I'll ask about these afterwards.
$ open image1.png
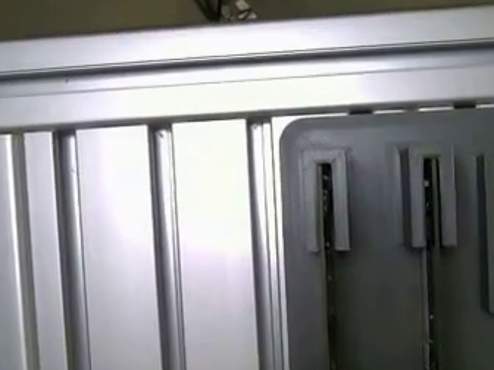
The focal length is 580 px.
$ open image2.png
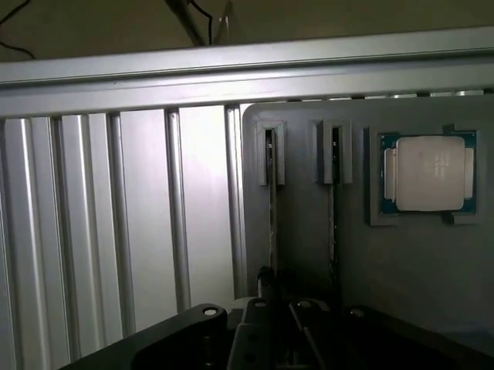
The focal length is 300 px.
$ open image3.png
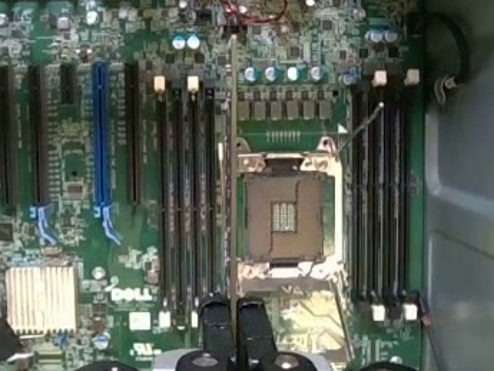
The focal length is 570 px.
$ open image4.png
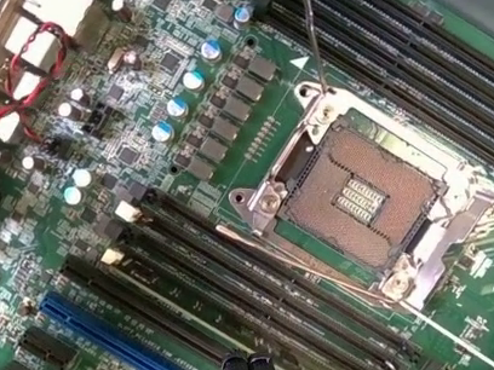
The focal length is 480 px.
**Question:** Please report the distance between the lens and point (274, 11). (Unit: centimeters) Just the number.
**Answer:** 21.4

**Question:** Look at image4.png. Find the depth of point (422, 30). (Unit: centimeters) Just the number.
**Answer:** 21.8

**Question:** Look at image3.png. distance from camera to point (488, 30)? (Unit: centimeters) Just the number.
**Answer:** 29.2

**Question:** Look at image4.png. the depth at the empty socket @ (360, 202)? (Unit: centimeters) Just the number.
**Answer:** 22.0

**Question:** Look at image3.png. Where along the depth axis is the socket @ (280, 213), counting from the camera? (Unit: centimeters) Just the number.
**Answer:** 37.0

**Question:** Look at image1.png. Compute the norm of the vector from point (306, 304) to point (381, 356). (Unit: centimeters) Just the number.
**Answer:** 3.4

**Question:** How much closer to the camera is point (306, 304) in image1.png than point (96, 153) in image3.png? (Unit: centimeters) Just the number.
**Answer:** 14.0

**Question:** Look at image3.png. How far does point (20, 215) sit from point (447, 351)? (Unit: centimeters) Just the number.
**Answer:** 27.6

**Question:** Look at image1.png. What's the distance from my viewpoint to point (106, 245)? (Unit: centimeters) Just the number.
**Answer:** 23.3

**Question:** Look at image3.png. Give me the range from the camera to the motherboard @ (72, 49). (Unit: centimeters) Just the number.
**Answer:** 34.7

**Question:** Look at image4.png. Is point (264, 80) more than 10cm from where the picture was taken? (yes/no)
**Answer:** Yes.

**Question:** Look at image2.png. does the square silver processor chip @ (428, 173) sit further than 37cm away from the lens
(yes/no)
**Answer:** No.

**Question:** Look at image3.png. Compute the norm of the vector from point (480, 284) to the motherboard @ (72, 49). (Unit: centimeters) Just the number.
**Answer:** 27.3

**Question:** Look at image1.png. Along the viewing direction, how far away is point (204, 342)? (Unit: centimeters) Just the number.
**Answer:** 22.5

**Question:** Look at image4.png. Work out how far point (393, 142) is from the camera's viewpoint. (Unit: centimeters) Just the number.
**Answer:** 22.2

